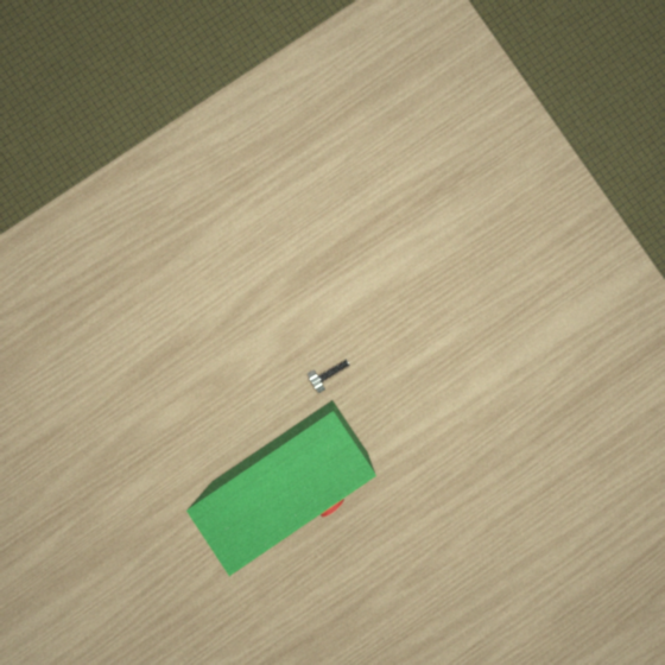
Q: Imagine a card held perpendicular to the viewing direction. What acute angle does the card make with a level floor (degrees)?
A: 2°.
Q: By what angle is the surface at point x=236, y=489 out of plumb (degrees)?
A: 90°.
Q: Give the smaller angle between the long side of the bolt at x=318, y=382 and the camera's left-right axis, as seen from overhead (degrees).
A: 31°.
